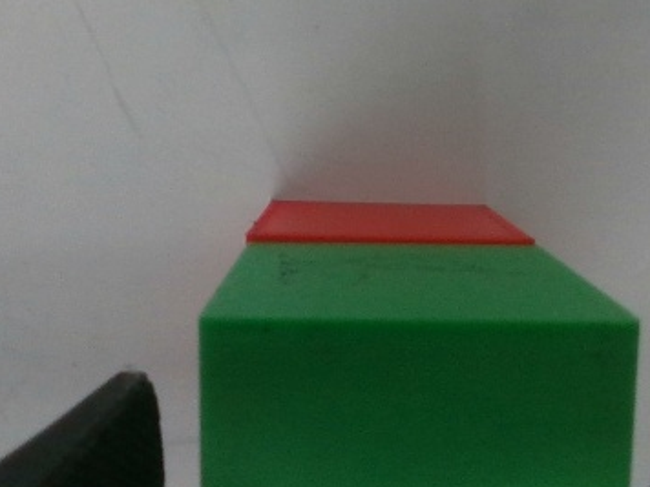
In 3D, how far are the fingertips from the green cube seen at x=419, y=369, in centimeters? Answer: 2.8 centimeters
